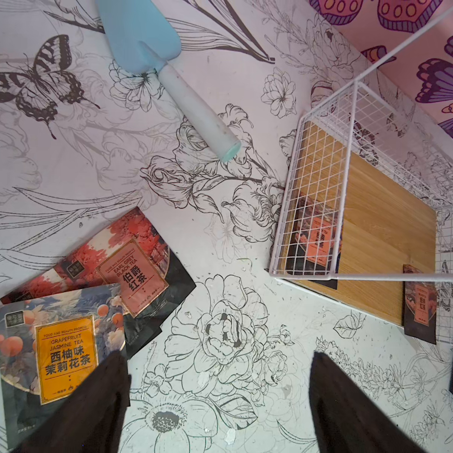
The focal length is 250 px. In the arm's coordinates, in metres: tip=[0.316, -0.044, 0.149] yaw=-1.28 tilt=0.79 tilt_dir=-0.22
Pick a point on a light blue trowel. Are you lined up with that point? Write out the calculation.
Light blue trowel: at (168, 67)
Going straight down, the gripper lands at: (148, 317)
Offset right in the picture ~ 0.005 m
Offset up in the picture ~ 0.218 m
Picture right, in the arm's axes = (cos(yaw), sin(yaw)) = (cos(-1.28), sin(-1.28)) = (0.287, -0.958)
Picture up, in the arm's axes = (-sin(yaw), cos(yaw)) = (0.958, 0.287)
Move = offset right * picture right + offset up * picture up = 0.005 * (0.287, -0.958) + 0.218 * (0.958, 0.287) = (0.210, 0.058) m
Target = tip + move = (0.316, -0.044) + (0.210, 0.058) = (0.526, 0.014) m
Length of the move = sqrt(0.210**2 + 0.058**2) = 0.218 m
Lined up (within 0.02 m)? 0.218 >= 0.02, so no
